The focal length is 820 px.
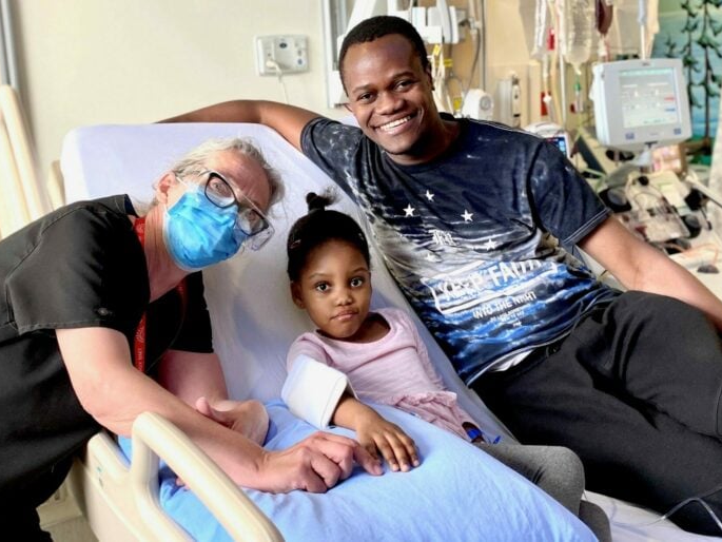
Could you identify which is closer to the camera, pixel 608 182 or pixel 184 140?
pixel 184 140

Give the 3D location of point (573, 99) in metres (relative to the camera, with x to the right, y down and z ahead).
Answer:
(0.86, -0.69, 3.28)

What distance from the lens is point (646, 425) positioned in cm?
157

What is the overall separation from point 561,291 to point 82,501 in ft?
3.54

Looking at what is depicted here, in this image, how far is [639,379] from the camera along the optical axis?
1625mm

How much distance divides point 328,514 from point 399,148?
870 millimetres

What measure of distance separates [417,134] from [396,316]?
39 centimetres

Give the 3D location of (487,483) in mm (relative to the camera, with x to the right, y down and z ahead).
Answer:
(183, 308, 1179)

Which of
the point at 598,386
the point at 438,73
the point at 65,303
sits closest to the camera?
the point at 65,303

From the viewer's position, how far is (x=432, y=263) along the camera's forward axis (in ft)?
5.99

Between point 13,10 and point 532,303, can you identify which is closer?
point 532,303

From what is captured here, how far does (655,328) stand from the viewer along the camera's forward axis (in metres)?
1.61

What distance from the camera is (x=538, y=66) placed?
317cm

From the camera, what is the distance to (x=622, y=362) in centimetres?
166

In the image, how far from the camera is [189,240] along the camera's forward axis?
1335 millimetres

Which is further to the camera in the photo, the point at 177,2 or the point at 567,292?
the point at 177,2

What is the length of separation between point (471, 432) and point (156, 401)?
2.22 feet

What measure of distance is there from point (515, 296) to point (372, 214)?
374 mm

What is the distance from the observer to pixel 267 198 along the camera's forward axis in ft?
4.86

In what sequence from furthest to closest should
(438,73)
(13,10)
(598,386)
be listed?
(438,73) > (13,10) > (598,386)

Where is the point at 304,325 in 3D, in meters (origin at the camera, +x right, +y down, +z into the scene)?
(-0.12, 0.12, 1.79)

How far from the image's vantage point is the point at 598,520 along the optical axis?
4.39 feet

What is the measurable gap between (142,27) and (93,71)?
0.20 metres
